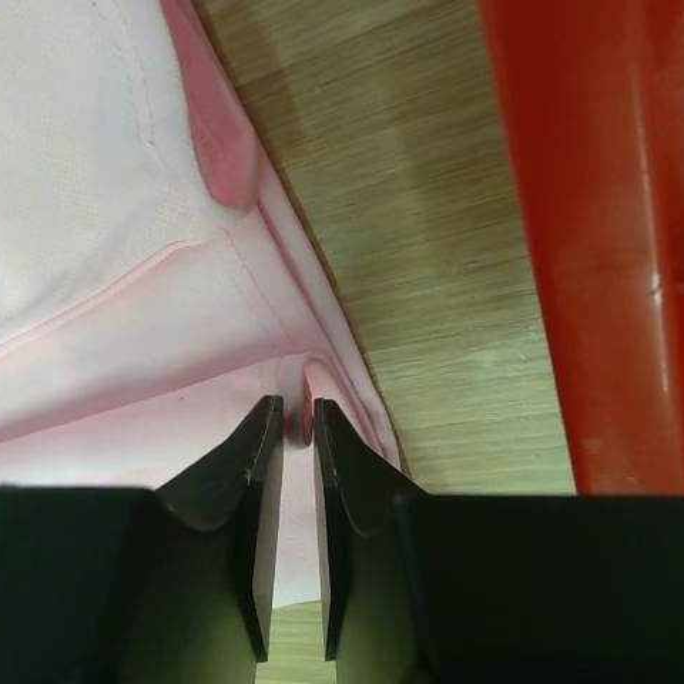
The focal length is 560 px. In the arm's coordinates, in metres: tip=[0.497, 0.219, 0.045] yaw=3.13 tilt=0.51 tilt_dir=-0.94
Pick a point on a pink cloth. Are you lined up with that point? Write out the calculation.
Pink cloth: pixel (86, 274)
Spot straight below the gripper: (310, 385)
Error right in the image ≈ -0.074 m
Error up in the image ≈ 0.023 m
Image right, in the arm's axes = (cos(yaw), sin(yaw)) = (cos(3.13), sin(3.13)) = (-1.000, 0.012)
Image up, in the arm's axes = (-sin(yaw), cos(yaw)) = (-0.012, -1.000)
Move = error right * image right + error up * image up = -0.074 * (-1.000, 0.012) + 0.023 * (-0.012, -1.000) = (0.074, -0.024) m
Target = tip + move = (0.497, 0.219) + (0.074, -0.024) = (0.571, 0.195) m
Distance to move = sqrt(0.074^2 + (-0.024)^2) = 0.078 m
Lined up (within 0.02 m)? 0.078 >= 0.02, so no
